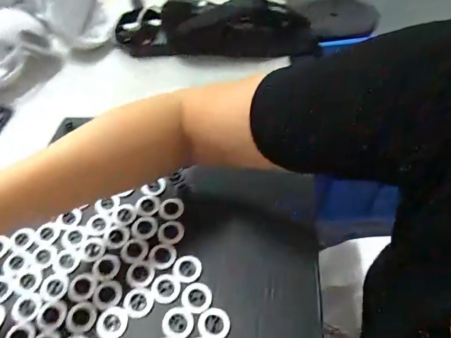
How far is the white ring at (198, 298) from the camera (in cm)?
34.1
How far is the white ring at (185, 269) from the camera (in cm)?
36.2
